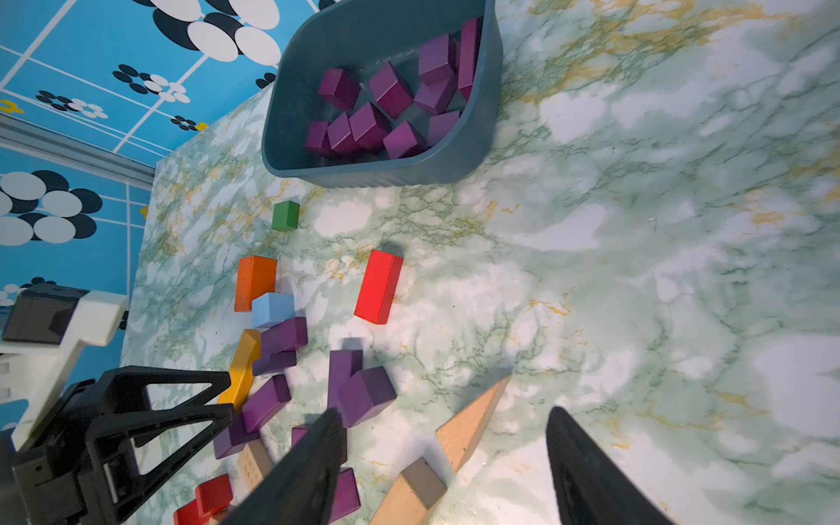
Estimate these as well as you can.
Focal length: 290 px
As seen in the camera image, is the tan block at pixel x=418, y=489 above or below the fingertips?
below
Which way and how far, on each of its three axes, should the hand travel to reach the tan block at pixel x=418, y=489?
left 0.013 m, down 0.138 m, forward 0.052 m
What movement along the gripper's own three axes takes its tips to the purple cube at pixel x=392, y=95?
left 0.046 m, up 0.091 m, forward 0.259 m
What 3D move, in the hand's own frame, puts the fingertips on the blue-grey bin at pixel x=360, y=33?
left 0.082 m, up 0.145 m, forward 0.304 m
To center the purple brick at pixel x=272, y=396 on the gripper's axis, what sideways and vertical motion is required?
left 0.171 m, down 0.168 m
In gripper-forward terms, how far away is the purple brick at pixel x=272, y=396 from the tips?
0.146 m
